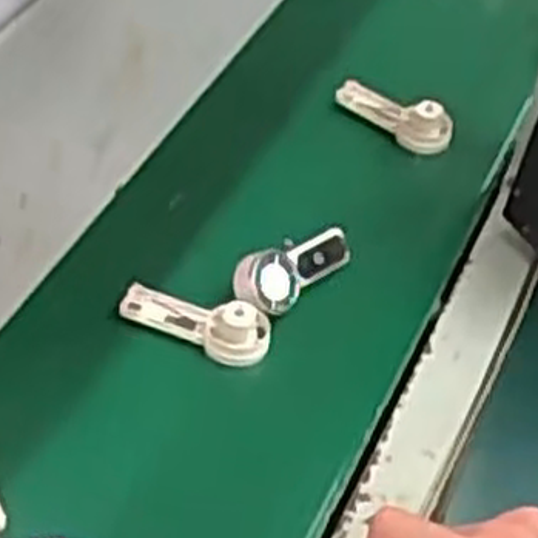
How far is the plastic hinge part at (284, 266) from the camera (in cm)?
71.5
